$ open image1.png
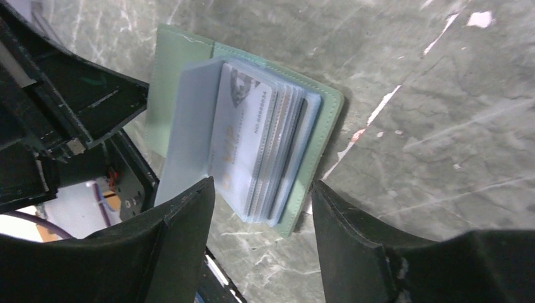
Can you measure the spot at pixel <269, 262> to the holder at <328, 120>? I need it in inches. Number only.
5.0
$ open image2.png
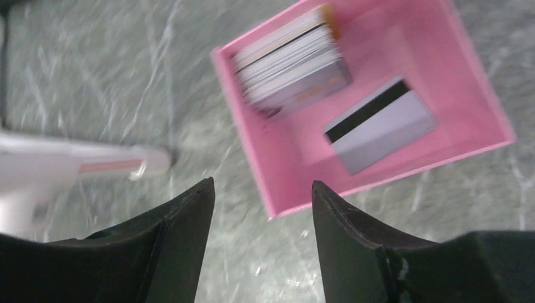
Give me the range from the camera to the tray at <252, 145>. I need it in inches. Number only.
8.7
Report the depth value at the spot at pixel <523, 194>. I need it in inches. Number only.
8.6
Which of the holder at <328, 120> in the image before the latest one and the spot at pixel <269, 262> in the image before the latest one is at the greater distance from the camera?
spot at pixel <269, 262> in the image before the latest one
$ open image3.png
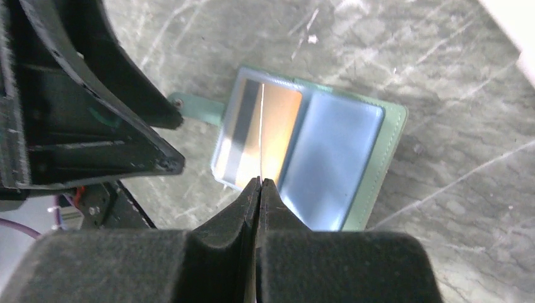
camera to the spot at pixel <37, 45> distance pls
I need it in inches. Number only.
4.9
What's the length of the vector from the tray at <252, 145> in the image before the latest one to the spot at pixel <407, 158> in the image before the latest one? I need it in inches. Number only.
5.6
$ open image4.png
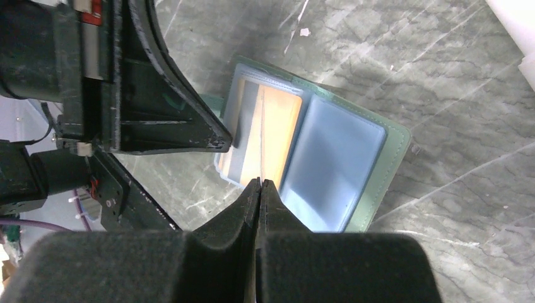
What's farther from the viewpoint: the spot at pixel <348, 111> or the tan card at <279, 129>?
tan card at <279, 129>
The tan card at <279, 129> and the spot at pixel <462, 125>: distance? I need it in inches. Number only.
4.5
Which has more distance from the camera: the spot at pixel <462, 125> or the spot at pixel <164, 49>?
spot at pixel <164, 49>
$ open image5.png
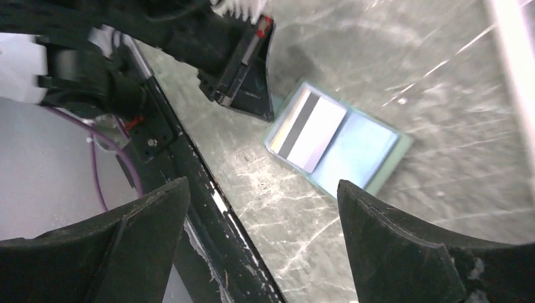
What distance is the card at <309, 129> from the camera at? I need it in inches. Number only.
13.0
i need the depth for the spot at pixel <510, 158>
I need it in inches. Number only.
11.0
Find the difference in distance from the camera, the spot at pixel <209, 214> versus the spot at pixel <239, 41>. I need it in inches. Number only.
5.1
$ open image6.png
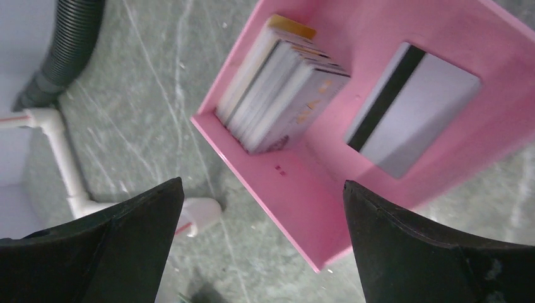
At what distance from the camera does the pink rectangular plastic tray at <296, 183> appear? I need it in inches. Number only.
9.2
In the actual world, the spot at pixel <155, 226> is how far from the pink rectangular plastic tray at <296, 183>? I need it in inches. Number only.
5.5
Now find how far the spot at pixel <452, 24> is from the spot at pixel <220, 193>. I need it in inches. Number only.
10.7
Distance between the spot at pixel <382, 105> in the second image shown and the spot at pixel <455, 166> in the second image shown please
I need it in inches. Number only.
3.2
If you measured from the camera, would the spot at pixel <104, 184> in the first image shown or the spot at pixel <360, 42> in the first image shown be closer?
spot at pixel <360, 42> in the first image shown
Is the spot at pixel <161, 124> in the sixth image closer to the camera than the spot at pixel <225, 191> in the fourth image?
No
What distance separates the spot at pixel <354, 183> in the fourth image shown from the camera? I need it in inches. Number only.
6.7
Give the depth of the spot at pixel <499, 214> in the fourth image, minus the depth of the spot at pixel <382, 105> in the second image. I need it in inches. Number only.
-3.9
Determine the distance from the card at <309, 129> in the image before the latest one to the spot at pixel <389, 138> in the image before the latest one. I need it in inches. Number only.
3.6
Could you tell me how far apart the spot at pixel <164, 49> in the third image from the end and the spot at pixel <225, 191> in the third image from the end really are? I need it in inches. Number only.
5.7
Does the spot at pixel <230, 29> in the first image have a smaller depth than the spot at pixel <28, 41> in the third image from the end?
No
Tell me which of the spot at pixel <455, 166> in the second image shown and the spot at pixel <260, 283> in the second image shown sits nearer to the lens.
spot at pixel <455, 166> in the second image shown
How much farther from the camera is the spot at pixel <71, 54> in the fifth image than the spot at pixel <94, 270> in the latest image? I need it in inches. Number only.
9.1
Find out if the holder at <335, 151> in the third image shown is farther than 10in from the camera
No
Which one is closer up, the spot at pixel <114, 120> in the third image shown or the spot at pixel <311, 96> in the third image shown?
spot at pixel <114, 120> in the third image shown
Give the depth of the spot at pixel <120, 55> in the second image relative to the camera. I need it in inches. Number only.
14.5
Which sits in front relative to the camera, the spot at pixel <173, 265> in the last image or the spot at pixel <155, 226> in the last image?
spot at pixel <155, 226> in the last image
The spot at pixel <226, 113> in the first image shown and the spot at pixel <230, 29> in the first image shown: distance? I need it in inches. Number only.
2.4
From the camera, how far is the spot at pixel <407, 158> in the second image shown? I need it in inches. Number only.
9.8
